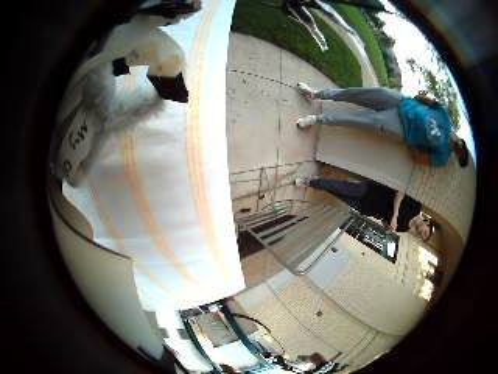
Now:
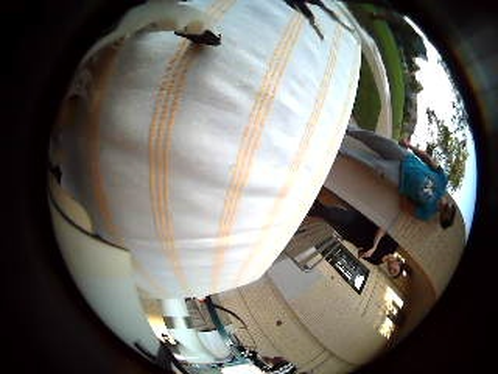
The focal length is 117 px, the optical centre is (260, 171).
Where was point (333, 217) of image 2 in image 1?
[346, 193]
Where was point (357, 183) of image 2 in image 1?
[359, 148]
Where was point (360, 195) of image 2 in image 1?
[366, 161]
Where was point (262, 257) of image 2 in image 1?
[202, 269]
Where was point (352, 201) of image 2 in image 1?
[360, 170]
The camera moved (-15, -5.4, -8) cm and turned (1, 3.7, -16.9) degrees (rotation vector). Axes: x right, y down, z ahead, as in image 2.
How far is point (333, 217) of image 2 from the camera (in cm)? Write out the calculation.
Match in image 1: (346, 193)
Lens distortion: too large to triangulate
Depth ≈ 120.0 cm
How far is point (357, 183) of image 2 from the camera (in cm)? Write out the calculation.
Match in image 1: (359, 148)
Lens distortion: too large to triangulate
Depth ≈ 110.6 cm
